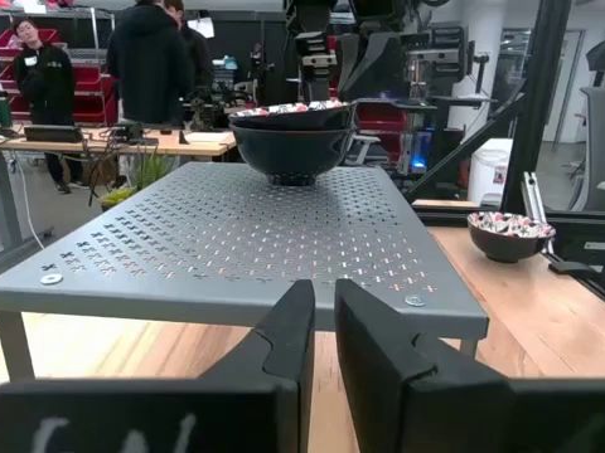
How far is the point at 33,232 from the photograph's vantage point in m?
2.85

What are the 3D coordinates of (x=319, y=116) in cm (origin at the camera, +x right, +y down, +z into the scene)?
(1.3, -8.9, 33.0)

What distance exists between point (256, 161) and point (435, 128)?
4338 millimetres

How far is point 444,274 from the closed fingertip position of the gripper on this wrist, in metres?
0.12

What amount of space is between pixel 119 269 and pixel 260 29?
16.277 feet

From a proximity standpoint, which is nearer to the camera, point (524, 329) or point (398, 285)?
point (398, 285)

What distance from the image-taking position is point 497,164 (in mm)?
4175

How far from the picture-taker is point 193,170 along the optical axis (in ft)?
1.43

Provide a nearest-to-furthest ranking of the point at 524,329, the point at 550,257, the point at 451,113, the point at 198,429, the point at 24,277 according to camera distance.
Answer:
the point at 198,429 < the point at 24,277 < the point at 524,329 < the point at 550,257 < the point at 451,113

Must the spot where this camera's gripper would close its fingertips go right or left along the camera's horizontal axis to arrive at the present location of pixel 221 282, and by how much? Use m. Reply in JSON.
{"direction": "left", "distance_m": 0.046}

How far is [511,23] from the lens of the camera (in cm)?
398.3

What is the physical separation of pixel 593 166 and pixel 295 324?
154.1cm

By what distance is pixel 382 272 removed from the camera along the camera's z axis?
21.2 centimetres

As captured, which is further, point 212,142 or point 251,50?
point 251,50

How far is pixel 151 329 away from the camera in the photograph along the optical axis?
1.390 ft

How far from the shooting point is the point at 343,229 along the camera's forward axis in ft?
0.89

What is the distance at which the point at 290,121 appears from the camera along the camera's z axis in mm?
329

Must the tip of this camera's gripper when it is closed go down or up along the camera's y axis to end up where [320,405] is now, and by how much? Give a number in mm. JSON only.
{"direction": "down", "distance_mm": 128}

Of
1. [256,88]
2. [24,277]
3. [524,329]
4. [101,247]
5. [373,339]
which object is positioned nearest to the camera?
[373,339]

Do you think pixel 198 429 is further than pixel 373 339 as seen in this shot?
No

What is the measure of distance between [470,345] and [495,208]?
2.263 feet

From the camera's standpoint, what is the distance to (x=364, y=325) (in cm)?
7.9

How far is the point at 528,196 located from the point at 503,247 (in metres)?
0.18

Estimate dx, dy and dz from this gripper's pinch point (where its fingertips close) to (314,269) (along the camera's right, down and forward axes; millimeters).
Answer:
(-1, 2, 103)

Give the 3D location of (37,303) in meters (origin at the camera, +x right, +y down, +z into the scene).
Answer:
(-0.123, 0.036, 0.183)

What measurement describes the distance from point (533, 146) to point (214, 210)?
2.065 feet

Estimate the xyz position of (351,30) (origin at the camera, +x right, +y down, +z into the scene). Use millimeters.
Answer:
(52, -212, 443)
